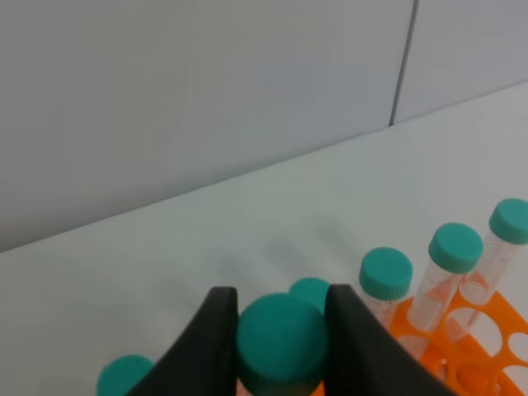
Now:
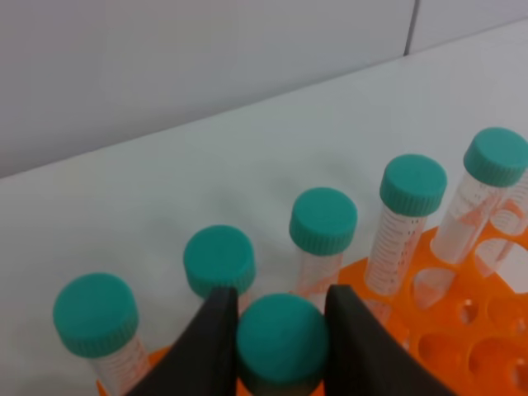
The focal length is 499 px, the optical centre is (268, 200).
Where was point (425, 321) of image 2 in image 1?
hidden
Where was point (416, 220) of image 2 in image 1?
[388, 302]
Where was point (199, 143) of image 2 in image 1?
[205, 210]
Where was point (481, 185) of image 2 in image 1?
[443, 271]
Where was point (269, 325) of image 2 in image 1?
moved
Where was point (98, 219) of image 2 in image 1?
[116, 284]
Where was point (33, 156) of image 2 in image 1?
[56, 223]
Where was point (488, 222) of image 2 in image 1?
[457, 292]
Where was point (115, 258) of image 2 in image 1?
[131, 321]
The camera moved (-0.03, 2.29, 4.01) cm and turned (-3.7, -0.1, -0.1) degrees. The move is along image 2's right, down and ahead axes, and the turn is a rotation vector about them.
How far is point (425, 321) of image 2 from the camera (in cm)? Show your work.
Same point in image 1: hidden, so can't triangulate
Depth by eye ≈ 21.4 cm
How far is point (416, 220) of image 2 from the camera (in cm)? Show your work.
Same point in image 1: (388, 302)
Lens distortion: small
With the camera's turn undone = (388, 302) rotated by (3.7, 0.1, 0.1) degrees = (387, 269)
Disparity in y = 269 − 220 = 49 px
Pixels from centre = 269 − 200 = 69 px
Depth = (focal length × move down − pixels from centre × move ahead) ÷ disparity = (499 × 2.29 − 69 × 4.01) ÷ 49 = (1142.71 − 276.69) ÷ 49 = 866.02 ÷ 49 = 17.7 cm
